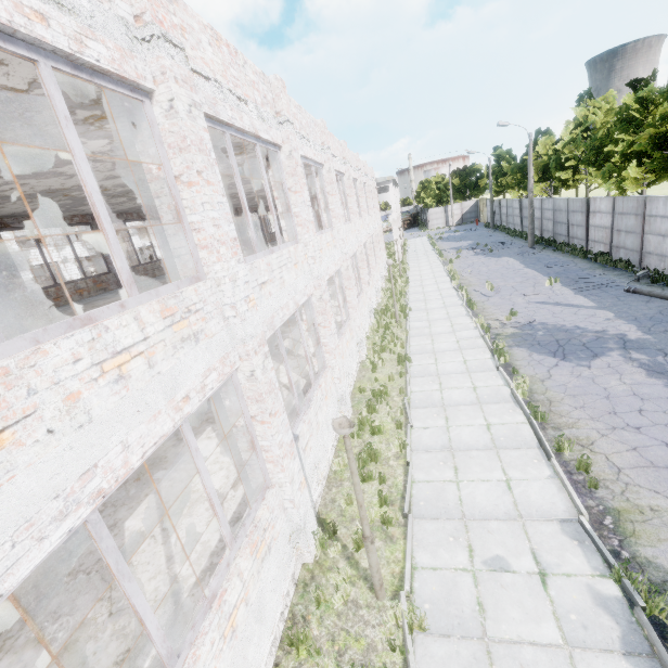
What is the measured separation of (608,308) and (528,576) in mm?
13537

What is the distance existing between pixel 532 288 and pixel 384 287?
10.4 meters

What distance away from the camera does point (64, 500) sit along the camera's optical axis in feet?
8.26

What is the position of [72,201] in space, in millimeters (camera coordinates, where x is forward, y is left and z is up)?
(11131, 8347, 4232)

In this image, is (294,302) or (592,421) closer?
(294,302)

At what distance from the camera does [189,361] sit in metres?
4.03

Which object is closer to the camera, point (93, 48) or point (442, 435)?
point (93, 48)

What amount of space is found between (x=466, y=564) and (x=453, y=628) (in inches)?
40.8

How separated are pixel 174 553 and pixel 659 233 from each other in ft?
76.9

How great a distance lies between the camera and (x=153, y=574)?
5.43 meters

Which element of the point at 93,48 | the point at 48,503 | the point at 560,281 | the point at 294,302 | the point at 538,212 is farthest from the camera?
the point at 538,212

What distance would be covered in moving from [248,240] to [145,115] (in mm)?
25228

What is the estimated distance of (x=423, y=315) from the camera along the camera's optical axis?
18682 millimetres

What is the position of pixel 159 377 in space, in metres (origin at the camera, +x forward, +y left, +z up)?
(3.56, 1.78, -0.45)

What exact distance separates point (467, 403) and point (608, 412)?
3312 mm

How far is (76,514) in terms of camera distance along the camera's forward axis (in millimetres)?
2587

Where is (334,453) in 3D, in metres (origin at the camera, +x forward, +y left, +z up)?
(9.21, -0.02, -3.19)

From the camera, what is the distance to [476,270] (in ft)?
85.8

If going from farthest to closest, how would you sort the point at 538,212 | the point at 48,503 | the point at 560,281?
the point at 538,212, the point at 560,281, the point at 48,503

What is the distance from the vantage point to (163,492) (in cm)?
723

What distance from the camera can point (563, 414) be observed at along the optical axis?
889 cm

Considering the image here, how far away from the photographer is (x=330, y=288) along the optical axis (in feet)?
79.5
